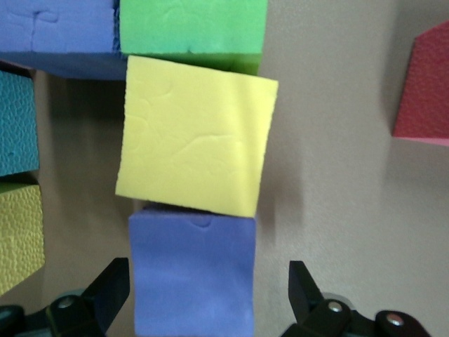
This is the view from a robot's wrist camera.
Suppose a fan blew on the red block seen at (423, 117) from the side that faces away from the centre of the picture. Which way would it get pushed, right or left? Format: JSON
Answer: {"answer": "left"}
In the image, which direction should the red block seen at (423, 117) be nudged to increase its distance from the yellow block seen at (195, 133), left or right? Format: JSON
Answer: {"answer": "right"}
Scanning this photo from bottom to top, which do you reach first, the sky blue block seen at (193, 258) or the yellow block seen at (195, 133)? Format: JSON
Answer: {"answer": "the sky blue block"}
